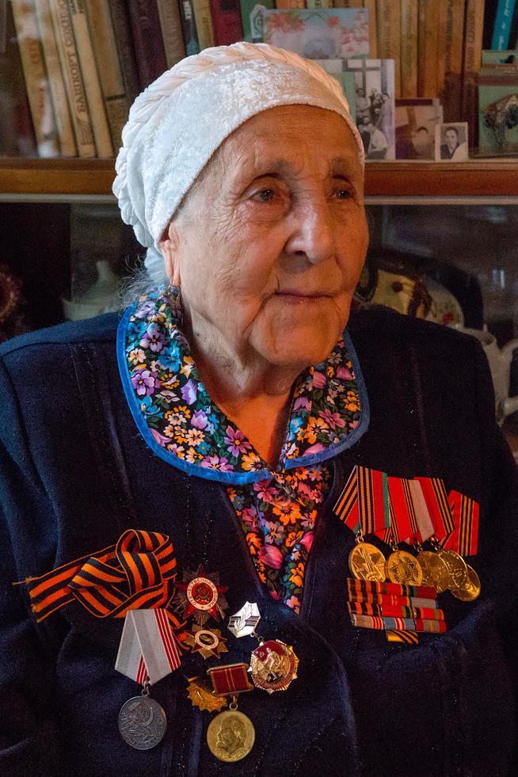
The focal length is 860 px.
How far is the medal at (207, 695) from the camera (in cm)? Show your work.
Endpoints: (188, 680), (223, 708)
Physical size ~ 2.9 cm
Apparent size = sqrt((223 - 188)**2 + (708 - 680)**2) = 45 px
Distance from the camera = focal length * physical size / apparent size = 860 * 2.9 / 45 = 55.4 cm
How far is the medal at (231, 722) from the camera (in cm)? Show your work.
Endpoints: (226, 665), (232, 763)
Physical size ~ 6.2 cm
Apparent size = sqrt((232 - 226)**2 + (763 - 665)**2) = 98 px
Distance from the camera = focal length * physical size / apparent size = 860 * 6.2 / 98 = 54.4 cm
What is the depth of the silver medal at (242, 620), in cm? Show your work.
Endpoints: (229, 630), (257, 604)
Physical size ~ 2.5 cm
Apparent size = sqrt((257 - 229)**2 + (630 - 604)**2) = 38 px
Distance from the camera = focal length * physical size / apparent size = 860 * 2.5 / 38 = 56.6 cm
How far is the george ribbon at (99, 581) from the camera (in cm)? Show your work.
Endpoints: (28, 596), (176, 561)
Physical size ~ 10.2 cm
Apparent size = sqrt((176 - 28)**2 + (596 - 561)**2) = 152 px
Distance from the camera = focal length * physical size / apparent size = 860 * 10.2 / 152 = 57.7 cm
